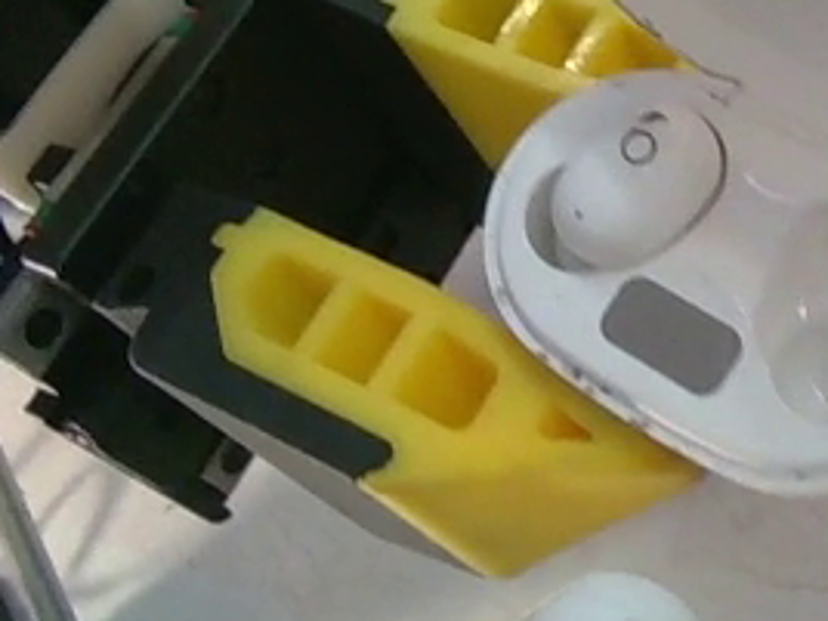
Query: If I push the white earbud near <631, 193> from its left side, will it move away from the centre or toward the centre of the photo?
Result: away from the centre
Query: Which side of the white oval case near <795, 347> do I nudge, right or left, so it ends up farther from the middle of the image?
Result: left
